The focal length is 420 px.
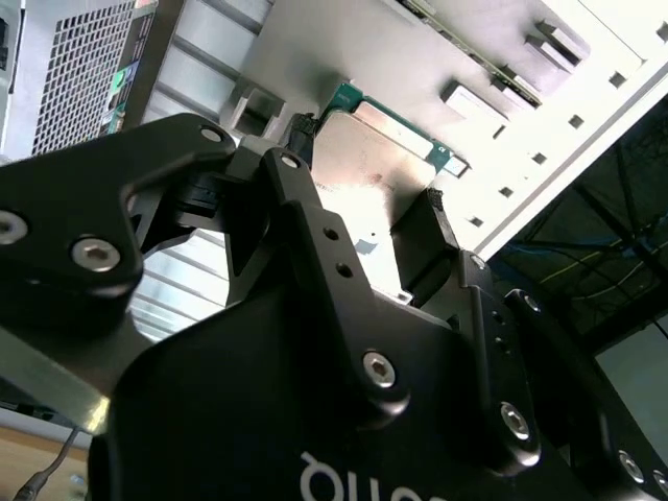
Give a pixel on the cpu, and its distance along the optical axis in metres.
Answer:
(371, 172), 0.145 metres

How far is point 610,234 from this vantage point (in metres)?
1.370

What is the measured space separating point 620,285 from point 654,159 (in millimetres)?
499

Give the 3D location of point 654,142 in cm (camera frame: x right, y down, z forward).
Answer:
(95.1, -31.4, 120.2)

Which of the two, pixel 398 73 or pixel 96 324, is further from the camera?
pixel 398 73

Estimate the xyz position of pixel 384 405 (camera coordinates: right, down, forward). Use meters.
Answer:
(0.008, 0.024, 0.063)

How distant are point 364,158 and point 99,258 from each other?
9.7 centimetres

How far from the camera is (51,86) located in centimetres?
20.1

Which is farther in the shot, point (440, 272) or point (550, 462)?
point (440, 272)

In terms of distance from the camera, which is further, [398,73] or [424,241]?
[398,73]

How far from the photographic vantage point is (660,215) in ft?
4.399

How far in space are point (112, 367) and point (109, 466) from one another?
0.053 ft

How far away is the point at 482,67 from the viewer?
0.314m

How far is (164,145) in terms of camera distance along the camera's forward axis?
9.3cm

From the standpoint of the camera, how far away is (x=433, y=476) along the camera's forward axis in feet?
0.216

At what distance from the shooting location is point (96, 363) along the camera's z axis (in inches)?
2.43

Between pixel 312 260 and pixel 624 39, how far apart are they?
1.172ft

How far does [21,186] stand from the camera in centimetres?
6.6
